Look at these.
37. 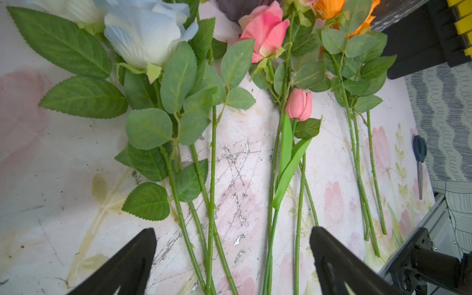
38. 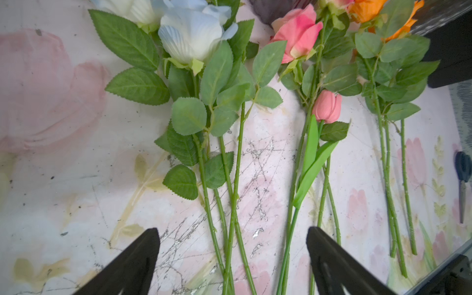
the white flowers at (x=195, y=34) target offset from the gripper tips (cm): 3.2 left / 10.2 up / 9.9 forward
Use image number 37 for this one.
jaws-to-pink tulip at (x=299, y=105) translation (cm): 9.1 right / 3.0 up / 16.3 forward
